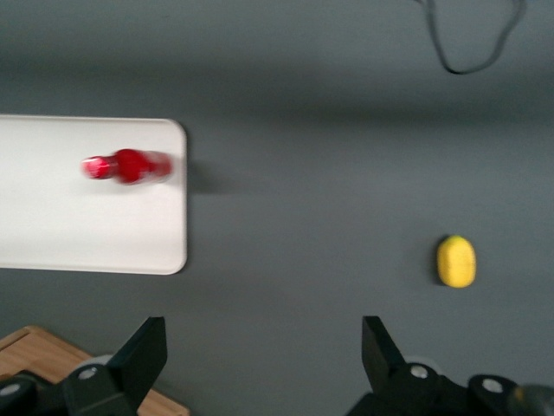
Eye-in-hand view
The real-world distance between the point at x=305, y=266 and the point at x=413, y=354 is approximately 10.0 inches.
From the lens, the point at x=511, y=182 is about 21.8 inches away.
In this image, the depth of the point at x=229, y=391 is roughly 24.3 inches.
The z-distance from the camera to the point at x=238, y=367 is 24.0 inches.
The z-distance from the camera to the point at x=305, y=266 is 22.9 inches.
